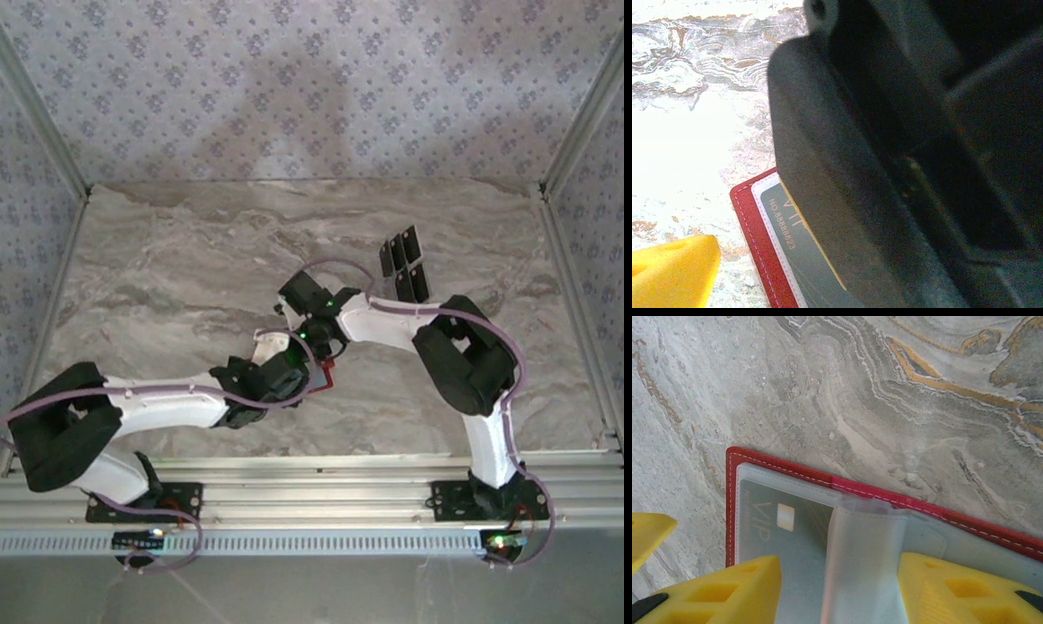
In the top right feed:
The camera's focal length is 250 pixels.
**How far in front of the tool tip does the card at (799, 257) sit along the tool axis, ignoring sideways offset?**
It's 1.2 cm.

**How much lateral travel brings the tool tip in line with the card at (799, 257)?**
Best guess: 2.0 cm to the left.

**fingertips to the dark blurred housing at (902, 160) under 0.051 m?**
No

